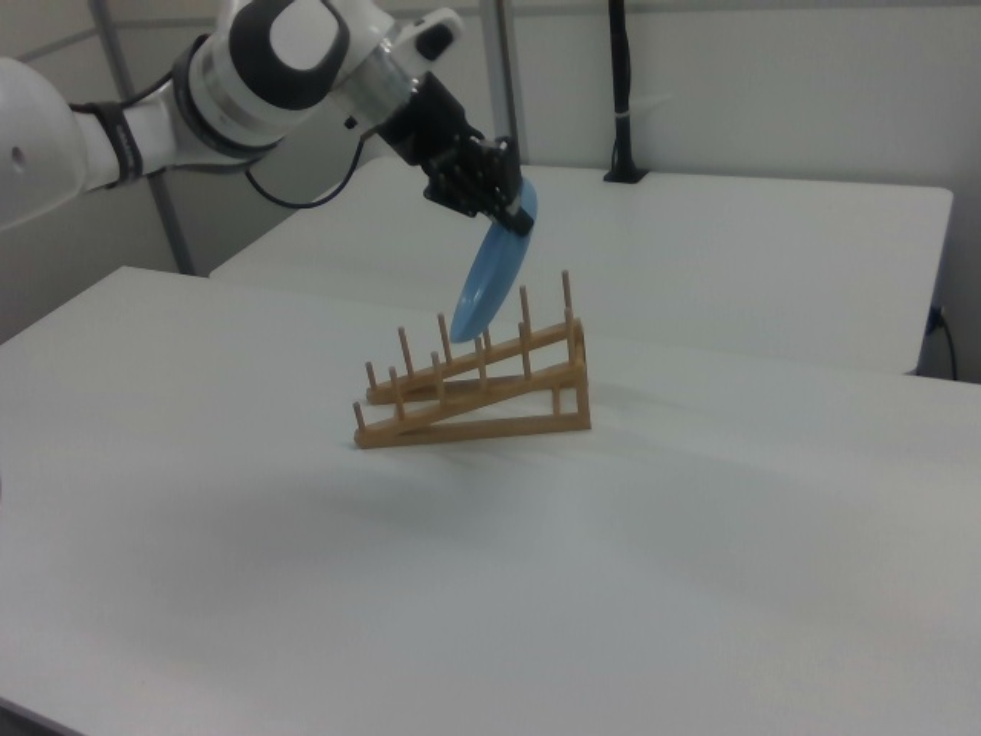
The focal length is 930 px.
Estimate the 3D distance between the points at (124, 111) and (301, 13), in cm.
16.7
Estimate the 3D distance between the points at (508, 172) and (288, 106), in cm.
21.8
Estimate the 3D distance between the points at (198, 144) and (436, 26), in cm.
23.0
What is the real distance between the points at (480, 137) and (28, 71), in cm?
39.2
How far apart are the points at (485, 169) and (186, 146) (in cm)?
27.0
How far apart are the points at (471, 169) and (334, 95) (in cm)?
14.2
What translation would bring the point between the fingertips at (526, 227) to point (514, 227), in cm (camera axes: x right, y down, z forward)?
-1.3, 0.1, -0.5
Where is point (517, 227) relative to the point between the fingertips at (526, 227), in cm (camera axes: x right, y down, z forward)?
-1.0, 0.2, -1.2
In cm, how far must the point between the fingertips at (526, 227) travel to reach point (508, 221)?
2.1
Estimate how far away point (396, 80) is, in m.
0.82
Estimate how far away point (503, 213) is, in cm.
91.8
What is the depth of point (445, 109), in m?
0.85
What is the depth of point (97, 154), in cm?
72.7
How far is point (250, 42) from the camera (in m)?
0.72
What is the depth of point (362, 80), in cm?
81.2
